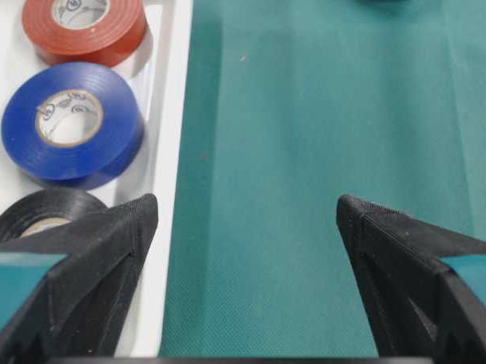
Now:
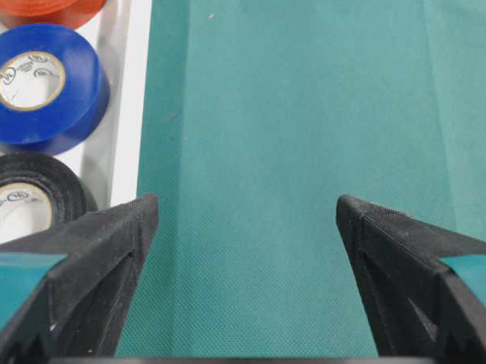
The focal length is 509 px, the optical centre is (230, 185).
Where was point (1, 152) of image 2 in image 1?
[40, 187]
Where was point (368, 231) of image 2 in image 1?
on the gripper
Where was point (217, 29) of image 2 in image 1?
[249, 71]
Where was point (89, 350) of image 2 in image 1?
on the gripper
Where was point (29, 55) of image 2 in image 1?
[69, 93]
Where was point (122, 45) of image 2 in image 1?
[157, 85]
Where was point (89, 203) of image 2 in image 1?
hidden
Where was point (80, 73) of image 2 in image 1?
[117, 111]
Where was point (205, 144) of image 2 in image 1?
[235, 183]
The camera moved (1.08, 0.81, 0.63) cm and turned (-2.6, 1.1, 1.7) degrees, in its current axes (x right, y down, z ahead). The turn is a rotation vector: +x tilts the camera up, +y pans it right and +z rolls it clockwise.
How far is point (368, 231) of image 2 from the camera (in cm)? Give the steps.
Same point in image 1: it moves with the camera, so can't triangulate
Estimated depth ≈ 13.1 cm
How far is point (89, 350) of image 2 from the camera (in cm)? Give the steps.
Same point in image 1: it moves with the camera, so can't triangulate
Estimated depth ≈ 12.4 cm
